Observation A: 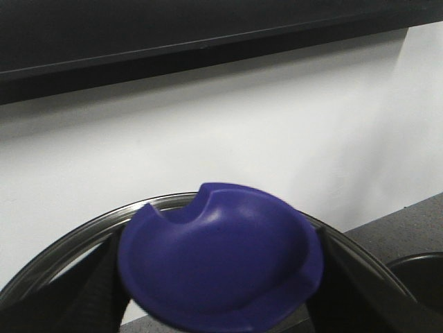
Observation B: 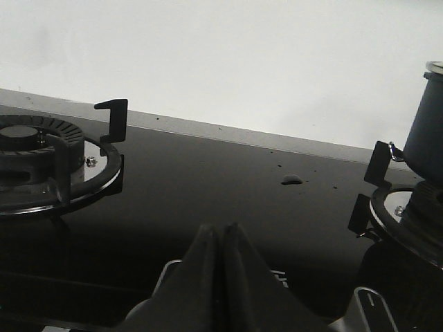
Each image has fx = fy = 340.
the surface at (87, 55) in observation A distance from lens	256 millimeters
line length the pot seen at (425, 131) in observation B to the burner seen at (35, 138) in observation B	347 millimeters
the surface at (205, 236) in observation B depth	101 millimeters
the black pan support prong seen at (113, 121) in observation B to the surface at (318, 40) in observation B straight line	332 millimeters
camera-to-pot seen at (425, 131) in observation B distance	295 millimeters
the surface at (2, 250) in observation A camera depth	342 millimeters
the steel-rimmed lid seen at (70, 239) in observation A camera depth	161 millimeters
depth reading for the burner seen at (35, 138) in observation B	318 millimeters
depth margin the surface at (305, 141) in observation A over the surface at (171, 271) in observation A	343 millimeters
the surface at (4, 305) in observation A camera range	139 millimeters
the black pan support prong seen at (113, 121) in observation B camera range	384 millimeters
